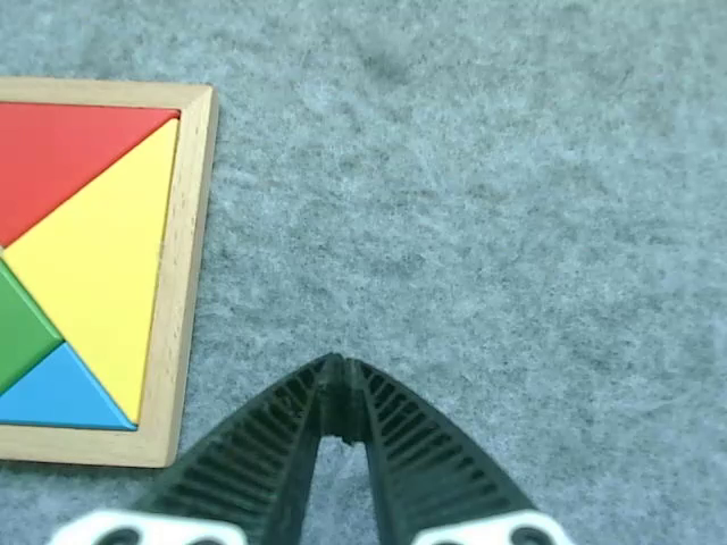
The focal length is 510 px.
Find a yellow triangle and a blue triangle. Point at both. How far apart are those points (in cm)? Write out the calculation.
Yellow triangle: pixel (86, 261), depth ≈ 15.4 cm
Blue triangle: pixel (59, 392), depth ≈ 14.6 cm
Gap across the image ≈ 3.7 cm
Depth gap = 15.4 − 14.6 = 0.8 cm
Total distance = √(gap across the image² + depth gap²) = √(3.7² + 0.8²) = 3.8 cm
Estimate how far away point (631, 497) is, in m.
0.148
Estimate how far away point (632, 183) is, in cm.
16.7
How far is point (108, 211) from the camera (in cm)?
15.7
